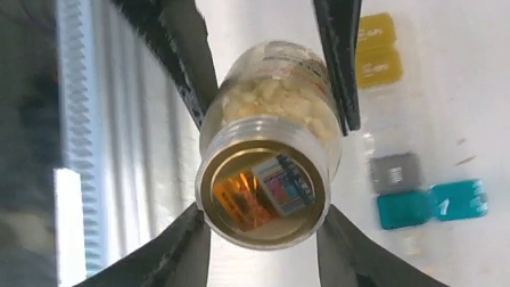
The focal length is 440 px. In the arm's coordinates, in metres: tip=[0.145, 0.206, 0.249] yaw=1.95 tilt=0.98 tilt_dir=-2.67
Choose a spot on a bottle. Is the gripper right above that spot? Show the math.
Bottle: at (271, 129)
Going straight down, the gripper lands at: (265, 212)
Error right in the picture ≈ 0.006 m
Error up in the picture ≈ 0.024 m
Picture right, in the arm's axes = (cos(yaw), sin(yaw)) = (cos(1.95), sin(1.95)) = (-0.370, 0.929)
Picture up, in the arm's axes = (-sin(yaw), cos(yaw)) = (-0.929, -0.370)
Move = error right * picture right + error up * picture up = 0.006 * (-0.370, 0.929) + 0.024 * (-0.929, -0.370) = (-0.025, -0.003) m
Goal = tip + move = (0.145, 0.206) + (-0.025, -0.003) = (0.120, 0.203) m
Length of the move = sqrt((-0.025)^2 + (-0.003)^2) = 0.025 m
Lined up (within 0.02 m)? 0.025 >= 0.02, so no
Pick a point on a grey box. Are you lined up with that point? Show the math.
Grey box: at (395, 173)
Going straight down, the gripper lands at: (265, 212)
Error right in the picture ≈ 0.073 m
Error up in the picture ≈ 0.027 m
Picture right, in the arm's axes = (cos(yaw), sin(yaw)) = (cos(1.95), sin(1.95)) = (-0.370, 0.929)
Picture up, in the arm's axes = (-sin(yaw), cos(yaw)) = (-0.929, -0.370)
Move = error right * picture right + error up * picture up = 0.073 * (-0.370, 0.929) + 0.027 * (-0.929, -0.370) = (-0.052, 0.058) m
Goal = tip + move = (0.145, 0.206) + (-0.052, 0.058) = (0.093, 0.264) m
Length of the move = sqrt((-0.052)^2 + 0.058^2) = 0.078 m
Lined up (within 0.02 m)? 0.078 >= 0.02, so no
